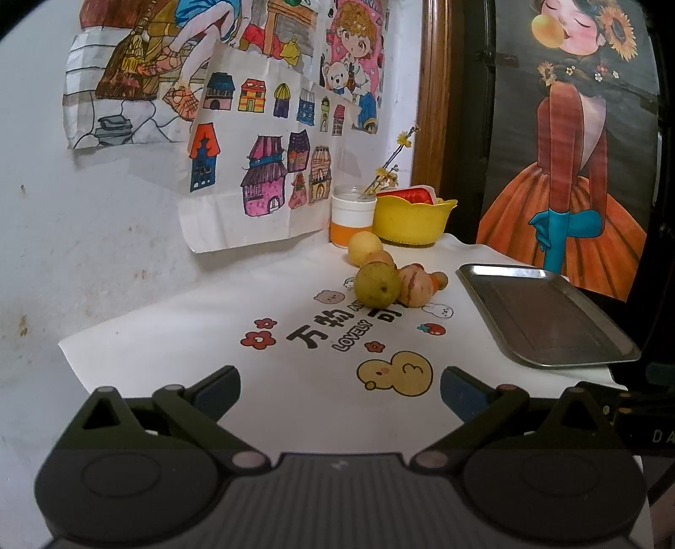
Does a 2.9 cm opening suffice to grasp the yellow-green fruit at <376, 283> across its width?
no
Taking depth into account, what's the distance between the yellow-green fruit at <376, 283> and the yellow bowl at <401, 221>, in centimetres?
My estimate is 29.1 cm.
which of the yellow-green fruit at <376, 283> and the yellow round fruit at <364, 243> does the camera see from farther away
Farther: the yellow round fruit
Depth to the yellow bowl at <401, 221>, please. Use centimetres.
Around 57.6 cm.
